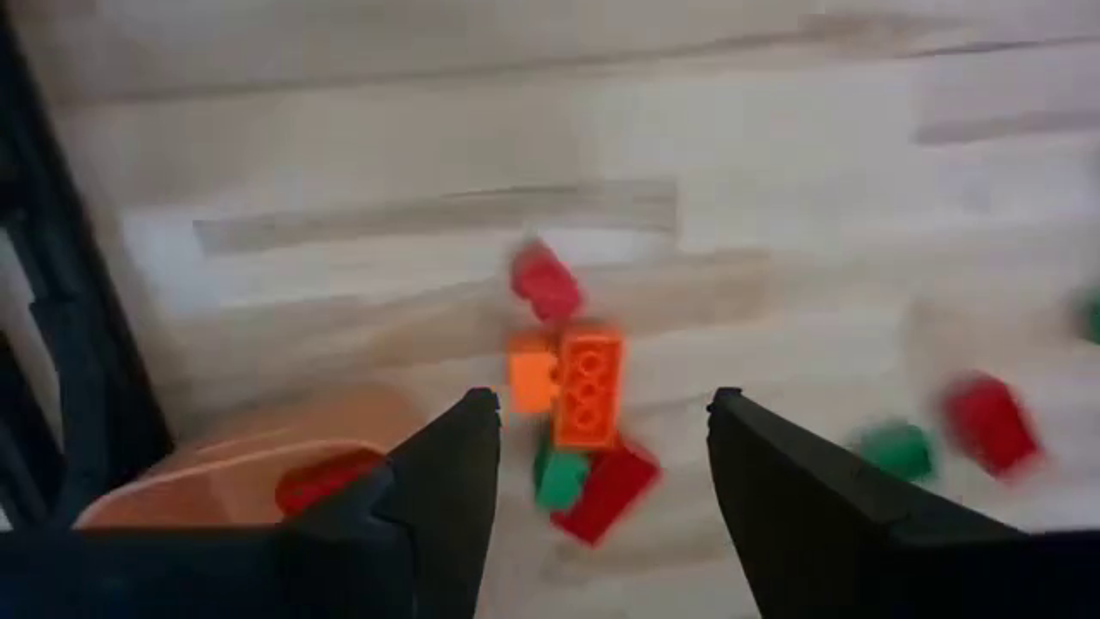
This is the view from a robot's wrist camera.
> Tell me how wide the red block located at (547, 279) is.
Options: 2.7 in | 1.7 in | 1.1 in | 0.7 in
1.1 in
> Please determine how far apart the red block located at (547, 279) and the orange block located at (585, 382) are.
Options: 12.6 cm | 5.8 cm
5.8 cm
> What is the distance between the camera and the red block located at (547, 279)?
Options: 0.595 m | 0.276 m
0.276 m
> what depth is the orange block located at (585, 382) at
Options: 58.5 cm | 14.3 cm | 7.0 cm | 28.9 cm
28.9 cm
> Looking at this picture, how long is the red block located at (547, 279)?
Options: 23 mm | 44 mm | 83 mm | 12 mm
44 mm
